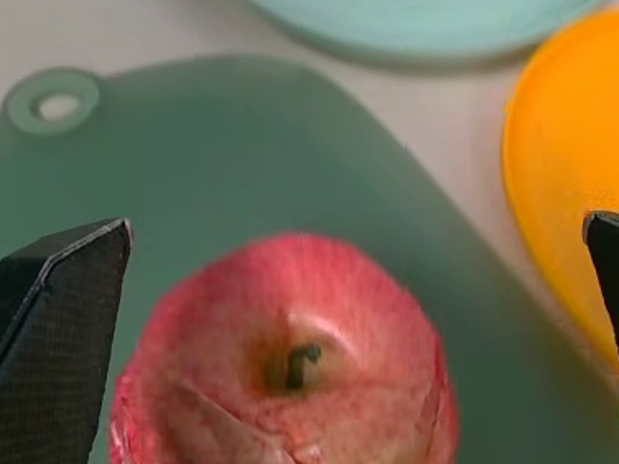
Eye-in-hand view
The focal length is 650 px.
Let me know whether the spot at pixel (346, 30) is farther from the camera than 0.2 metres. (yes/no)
yes
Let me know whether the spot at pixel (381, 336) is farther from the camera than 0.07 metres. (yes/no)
yes
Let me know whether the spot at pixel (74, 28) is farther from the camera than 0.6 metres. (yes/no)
no
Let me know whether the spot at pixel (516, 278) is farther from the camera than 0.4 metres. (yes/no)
no
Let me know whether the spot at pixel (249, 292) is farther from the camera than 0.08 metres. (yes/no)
yes
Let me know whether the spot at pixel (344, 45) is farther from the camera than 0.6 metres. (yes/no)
no
